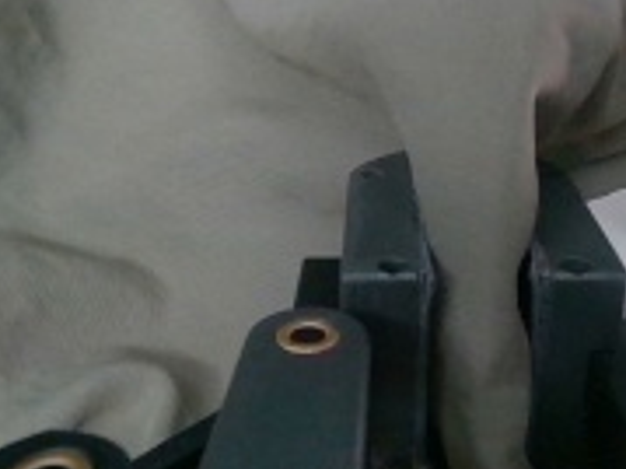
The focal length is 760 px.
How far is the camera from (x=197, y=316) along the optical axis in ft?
0.401

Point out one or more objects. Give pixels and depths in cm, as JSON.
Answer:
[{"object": "draped cloth", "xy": [162, 29], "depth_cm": 15.8}]

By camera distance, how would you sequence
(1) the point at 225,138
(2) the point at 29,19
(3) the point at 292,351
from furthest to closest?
(2) the point at 29,19, (1) the point at 225,138, (3) the point at 292,351

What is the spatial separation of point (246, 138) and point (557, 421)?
0.078 m

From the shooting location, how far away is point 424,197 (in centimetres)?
8.9

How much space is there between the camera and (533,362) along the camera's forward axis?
8.0 cm

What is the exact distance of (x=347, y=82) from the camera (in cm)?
11.6

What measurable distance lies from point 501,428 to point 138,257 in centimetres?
7.7

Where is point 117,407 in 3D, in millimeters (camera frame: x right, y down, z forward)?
(-27, 24, 110)

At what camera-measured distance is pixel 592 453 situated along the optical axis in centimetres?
7.7

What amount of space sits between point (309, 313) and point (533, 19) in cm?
4.3

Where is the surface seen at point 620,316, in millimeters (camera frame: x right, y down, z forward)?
(30, 8, 73)

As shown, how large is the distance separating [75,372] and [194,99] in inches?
2.19

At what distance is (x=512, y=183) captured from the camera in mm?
85

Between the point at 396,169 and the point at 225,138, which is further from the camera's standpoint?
the point at 225,138

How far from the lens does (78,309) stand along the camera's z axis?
0.419 feet

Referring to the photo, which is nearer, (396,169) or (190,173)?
(396,169)

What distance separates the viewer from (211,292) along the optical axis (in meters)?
0.124
